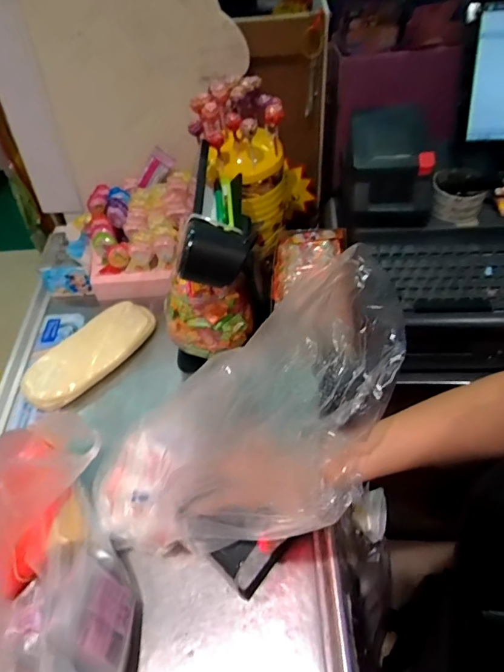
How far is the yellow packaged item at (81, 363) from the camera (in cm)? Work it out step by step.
Endpoints: (27, 401), (150, 310)
Physical size ≈ 26.0 cm
Apparent size = √((150 - 27)² + (401 - 310)²) = 153 px
Focal length ≈ 460 px
Distance from the camera = focal length × physical size / apparent size = 460 × 26.0 / 153 = 78.2 cm
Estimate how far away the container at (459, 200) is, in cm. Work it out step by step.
Endpoints: (460, 168), (460, 227)
Physical size ≈ 9.2 cm
Apparent size = 227 - 168 = 59 px
Distance from the camera = focal length × physical size / apparent size = 460 × 9.2 / 59 = 71.7 cm
